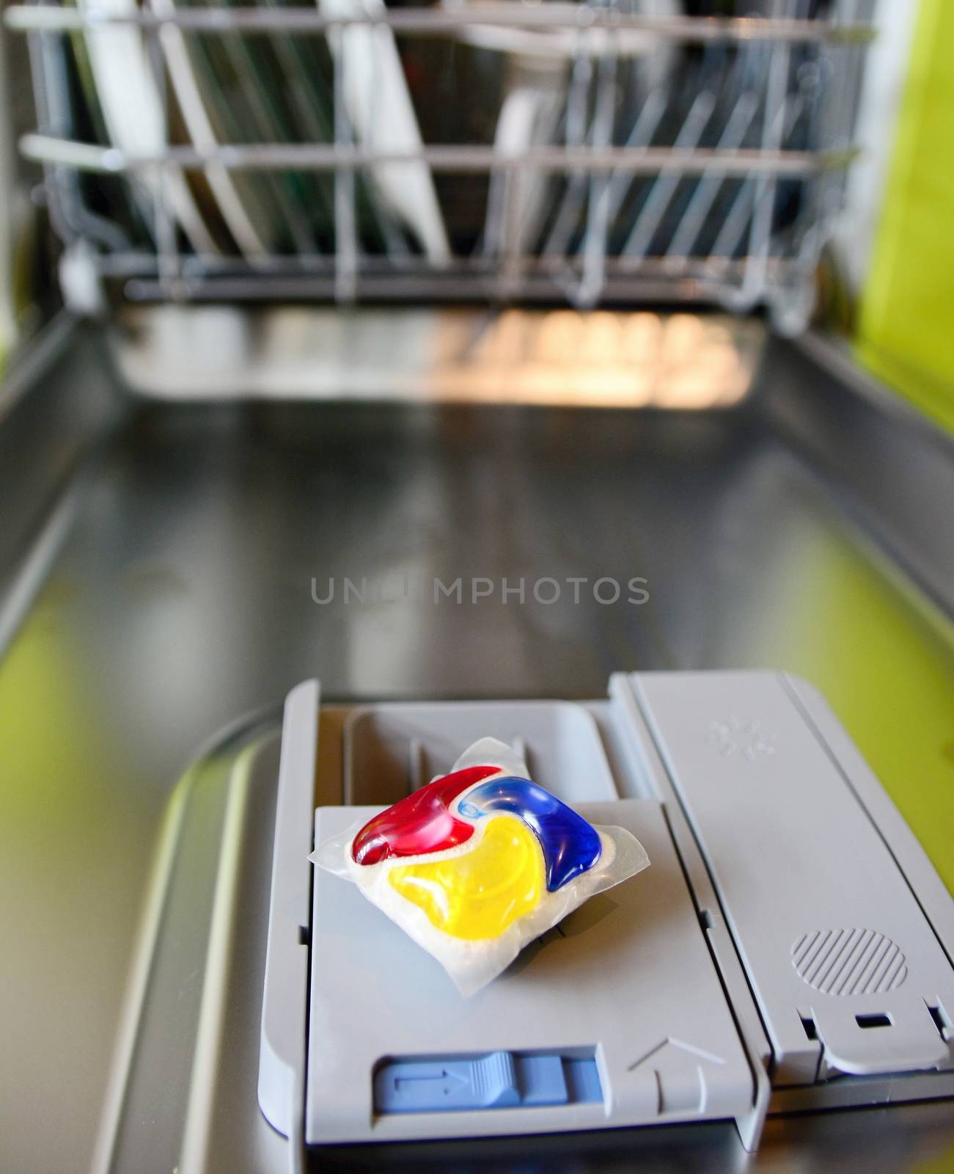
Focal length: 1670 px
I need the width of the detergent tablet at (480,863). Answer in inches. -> 1.5 in
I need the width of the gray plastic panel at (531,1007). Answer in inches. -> 2.6 in
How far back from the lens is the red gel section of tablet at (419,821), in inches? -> 11.2 in
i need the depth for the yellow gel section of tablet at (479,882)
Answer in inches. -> 10.7 in
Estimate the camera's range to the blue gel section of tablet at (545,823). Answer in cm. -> 28.2 cm
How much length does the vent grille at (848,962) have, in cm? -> 1.9 cm
